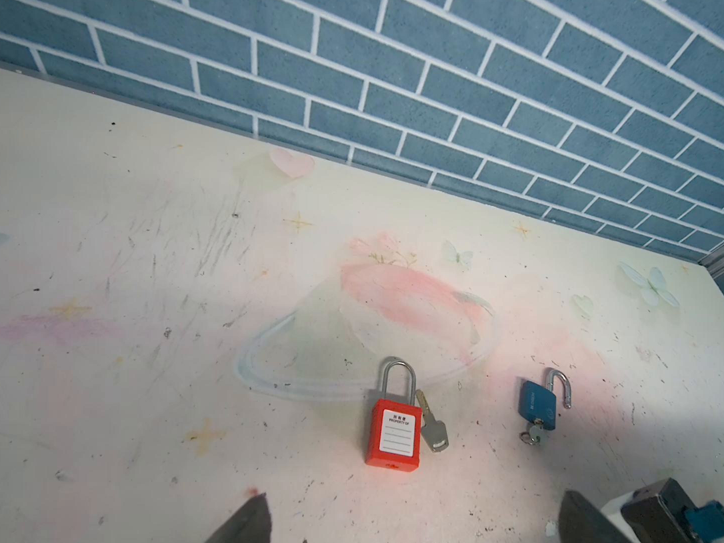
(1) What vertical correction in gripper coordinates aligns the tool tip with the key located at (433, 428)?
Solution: The TCP, moving up or down in the gripper's own frame to center on the key located at (433, 428), needs to go 132 mm down.
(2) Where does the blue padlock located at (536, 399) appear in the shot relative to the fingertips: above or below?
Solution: The blue padlock located at (536, 399) appears above the fingertips in the shot.
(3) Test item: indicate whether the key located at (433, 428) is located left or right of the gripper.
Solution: Confirmed: right.
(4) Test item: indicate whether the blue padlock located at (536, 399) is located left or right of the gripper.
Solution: Confirmed: right.
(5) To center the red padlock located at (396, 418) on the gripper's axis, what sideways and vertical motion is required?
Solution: Move 10 mm to the left and 105 mm down.
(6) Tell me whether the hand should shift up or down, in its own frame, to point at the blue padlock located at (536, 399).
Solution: Go down.
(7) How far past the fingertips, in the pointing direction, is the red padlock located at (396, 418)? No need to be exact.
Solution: 147 mm along the approach axis.
